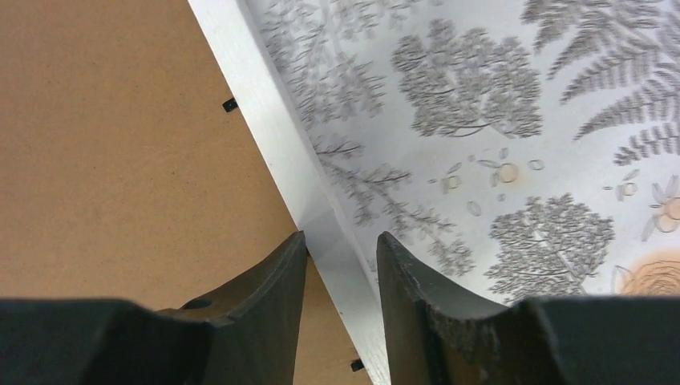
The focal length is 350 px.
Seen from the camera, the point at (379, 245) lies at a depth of 5.3 in.
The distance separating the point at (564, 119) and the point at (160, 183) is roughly 7.6 in.
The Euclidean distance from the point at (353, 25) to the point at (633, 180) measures 5.9 in.
